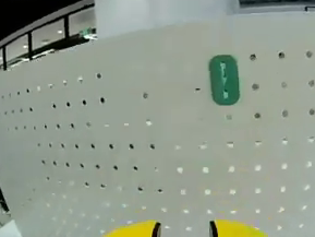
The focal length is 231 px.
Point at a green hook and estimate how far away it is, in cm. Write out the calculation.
Location: (223, 79)
Edges: (221, 54), (227, 105)
Apparent size = √((227 - 221)² + (105 - 54)²) = 51 px
Actual size ≈ 4.6 cm
Distance from the camera = focal length × actual size / apparent size = 231 × 4.6 / 51 = 20.8 cm
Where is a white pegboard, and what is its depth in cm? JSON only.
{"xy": [301, 172], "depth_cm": 20.0}
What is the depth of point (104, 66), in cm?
22.5
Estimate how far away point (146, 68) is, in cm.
21.5
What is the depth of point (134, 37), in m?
0.211
